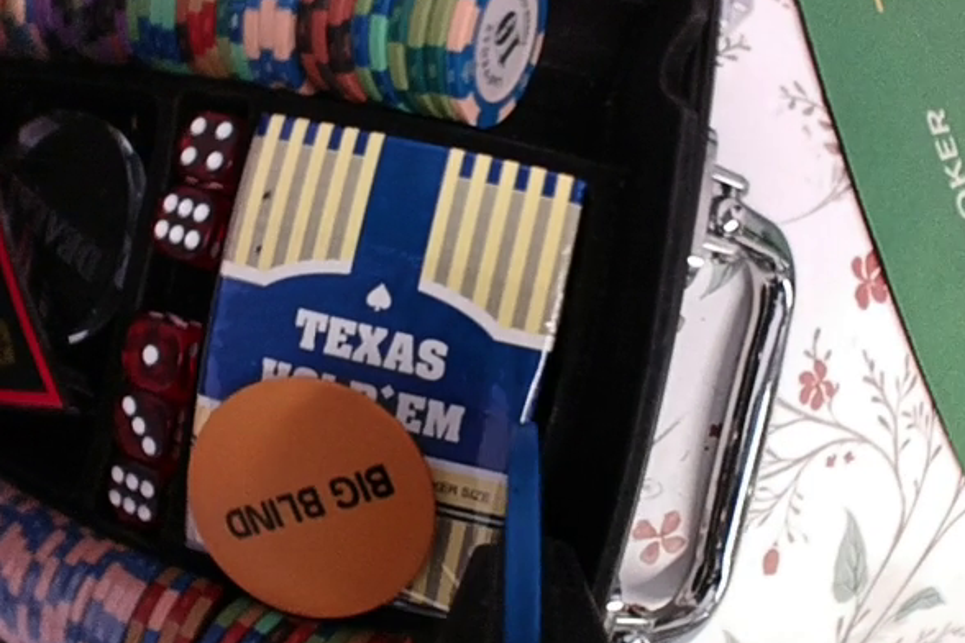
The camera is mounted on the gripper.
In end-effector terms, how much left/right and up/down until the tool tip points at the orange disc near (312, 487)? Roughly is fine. 0.04 meters left, 0.01 meters up.
